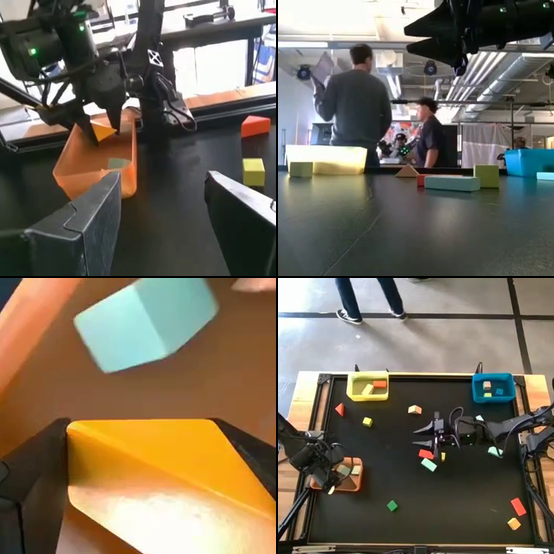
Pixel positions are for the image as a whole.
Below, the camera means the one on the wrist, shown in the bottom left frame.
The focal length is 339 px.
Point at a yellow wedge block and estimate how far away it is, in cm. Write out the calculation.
Location: (157, 462)
Edge pixels: (68, 489), (266, 489)
Size in pixels = 266 - 68 = 198 px
Physical size ~ 4.8 cm
Depth = focal length * physical size / size in pixels = 339 * 4.8 / 198 = 8.2 cm
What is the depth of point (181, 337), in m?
0.129
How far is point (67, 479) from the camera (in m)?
0.094
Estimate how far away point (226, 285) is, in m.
0.144
